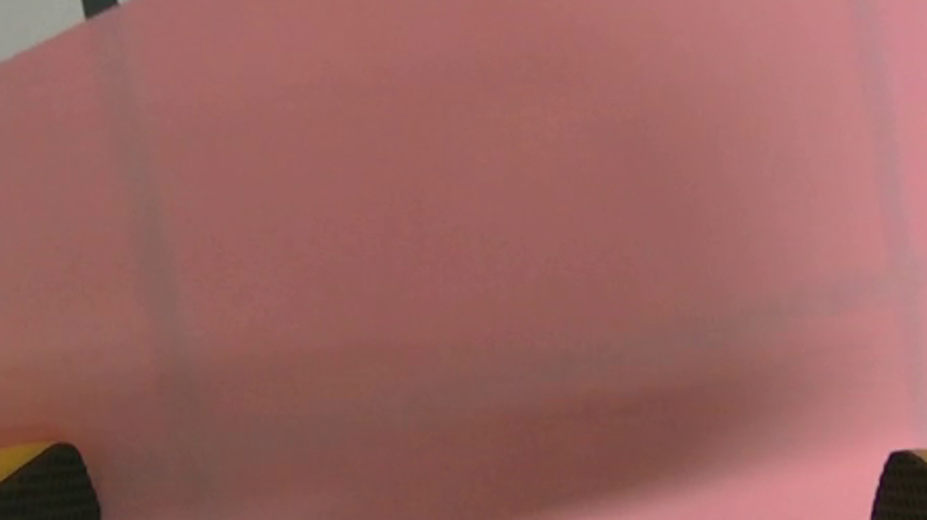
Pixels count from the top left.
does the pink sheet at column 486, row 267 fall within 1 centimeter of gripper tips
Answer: no
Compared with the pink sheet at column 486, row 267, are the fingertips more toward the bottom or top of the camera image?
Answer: bottom
